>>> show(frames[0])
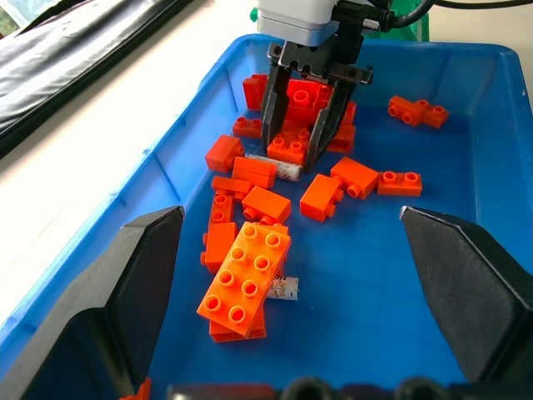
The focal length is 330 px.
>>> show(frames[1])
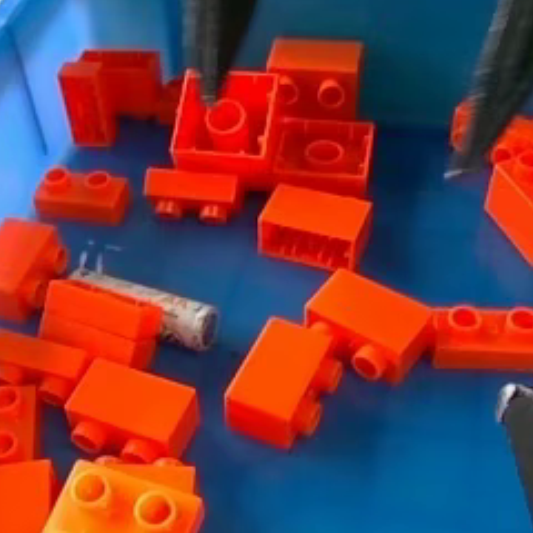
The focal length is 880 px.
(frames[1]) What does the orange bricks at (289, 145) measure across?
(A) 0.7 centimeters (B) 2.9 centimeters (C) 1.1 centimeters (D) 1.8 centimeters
B
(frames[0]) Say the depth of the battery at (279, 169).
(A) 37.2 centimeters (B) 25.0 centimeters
B
